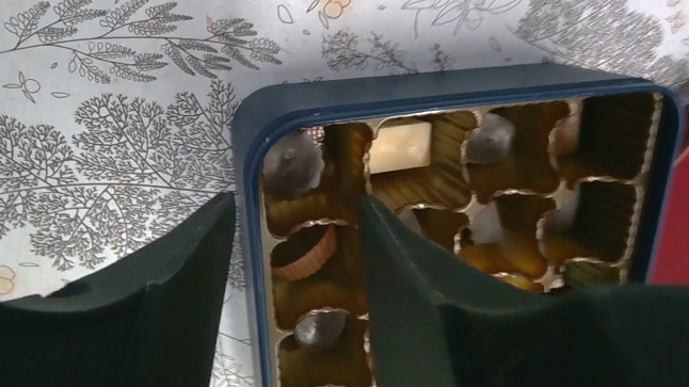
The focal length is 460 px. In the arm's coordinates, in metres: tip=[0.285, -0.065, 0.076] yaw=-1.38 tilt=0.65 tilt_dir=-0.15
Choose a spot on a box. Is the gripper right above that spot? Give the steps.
Box: pixel (544, 207)
Spot straight below the gripper: (271, 160)
Offset right in the image ≈ 0.119 m
Offset up in the image ≈ -0.023 m
Image right, in the arm's axes = (cos(yaw), sin(yaw)) = (cos(-1.38), sin(-1.38)) = (0.190, -0.982)
Image up, in the arm's axes = (-sin(yaw), cos(yaw)) = (0.982, 0.190)
Move = offset right × image right + offset up × image up = 0.119 × (0.190, -0.982) + (-0.023) × (0.982, 0.190) = (0.000, -0.121) m
Goal = tip + move = (0.285, -0.065) + (0.000, -0.121) = (0.285, -0.186) m
Distance to move = √(0.000² + (-0.121)²) = 0.121 m
Lined up (within 0.02 m)? 0.121 ≥ 0.02, so no
